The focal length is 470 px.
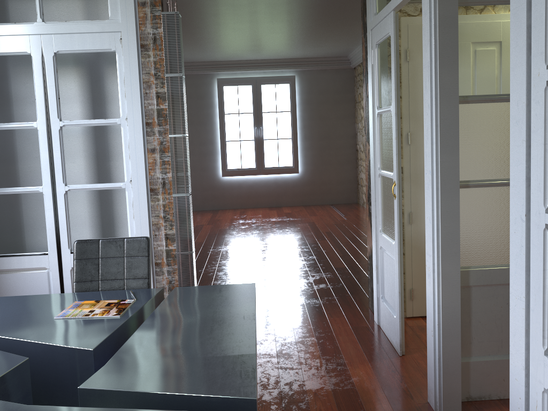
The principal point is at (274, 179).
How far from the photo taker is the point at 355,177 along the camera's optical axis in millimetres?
9903

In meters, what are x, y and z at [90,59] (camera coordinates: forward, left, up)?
(3.46, 1.34, 0.88)

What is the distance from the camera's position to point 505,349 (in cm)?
253

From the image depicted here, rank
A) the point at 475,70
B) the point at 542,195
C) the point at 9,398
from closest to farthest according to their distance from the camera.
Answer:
the point at 542,195 → the point at 9,398 → the point at 475,70

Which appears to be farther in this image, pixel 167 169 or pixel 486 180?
pixel 167 169

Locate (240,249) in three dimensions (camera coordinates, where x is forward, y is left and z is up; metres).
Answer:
(6.21, 0.45, -0.93)

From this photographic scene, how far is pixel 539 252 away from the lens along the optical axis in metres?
1.49

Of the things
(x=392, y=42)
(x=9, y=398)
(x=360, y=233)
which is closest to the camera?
(x=9, y=398)

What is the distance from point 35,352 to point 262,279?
10.1ft

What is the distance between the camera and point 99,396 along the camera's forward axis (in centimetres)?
154

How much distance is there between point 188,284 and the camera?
324 cm

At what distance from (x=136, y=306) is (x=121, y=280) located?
1.33ft

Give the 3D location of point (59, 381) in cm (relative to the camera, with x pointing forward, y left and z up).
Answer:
(190, 86, -81)

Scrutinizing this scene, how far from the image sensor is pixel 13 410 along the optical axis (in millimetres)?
1429

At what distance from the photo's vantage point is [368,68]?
348 centimetres

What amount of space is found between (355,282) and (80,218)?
8.53 ft

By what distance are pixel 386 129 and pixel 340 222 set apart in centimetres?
476

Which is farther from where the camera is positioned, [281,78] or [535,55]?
[281,78]

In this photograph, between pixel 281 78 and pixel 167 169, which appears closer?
pixel 167 169

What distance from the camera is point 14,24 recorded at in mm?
3087

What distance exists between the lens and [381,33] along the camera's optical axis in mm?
3151

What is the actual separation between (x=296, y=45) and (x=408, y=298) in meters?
5.53

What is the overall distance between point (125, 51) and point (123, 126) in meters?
0.49
